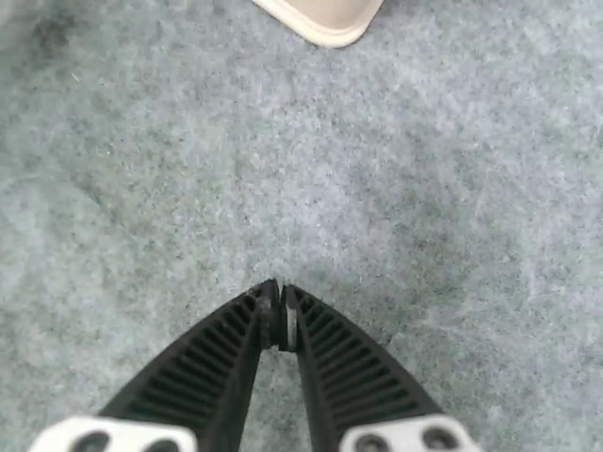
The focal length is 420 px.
Let me know the depth of the point at (174, 302). [centimeters]
14.3 centimetres
Do you think the point at (552, 235) or the point at (294, 412) is closer to the camera?
the point at (294, 412)
Estimate the true distance between the point at (552, 235) and the point at (431, 134). [centimeters]
7.2 centimetres
